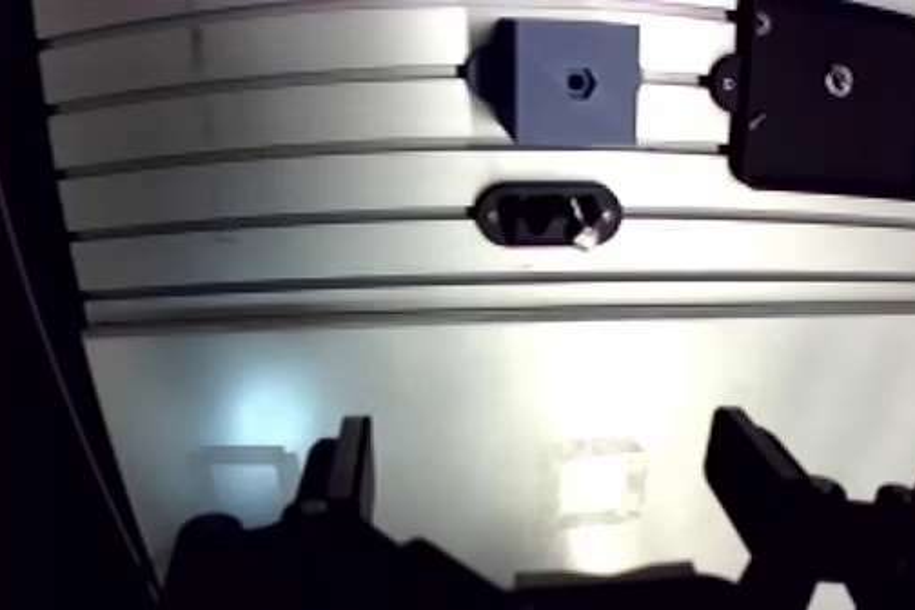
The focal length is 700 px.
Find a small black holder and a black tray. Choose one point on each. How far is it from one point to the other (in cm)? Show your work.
Small black holder: at (527, 215), depth ~ 47.5 cm
Black tray: at (872, 135), depth ~ 44.8 cm
Difference in the image plane ~ 29.4 cm
Depth difference = 47.5 - 44.8 = 2.7 cm
Distance = sqrt(difference in the image plane**2 + depth difference**2) = sqrt(29.4**2 + 2.7**2) = 29.5 cm
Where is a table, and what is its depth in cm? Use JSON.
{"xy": [293, 180], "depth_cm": 47.1}
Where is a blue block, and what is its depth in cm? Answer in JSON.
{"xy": [536, 111], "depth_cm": 38.4}
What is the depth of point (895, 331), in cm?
51.8
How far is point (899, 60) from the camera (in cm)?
41.8
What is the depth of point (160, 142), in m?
0.454
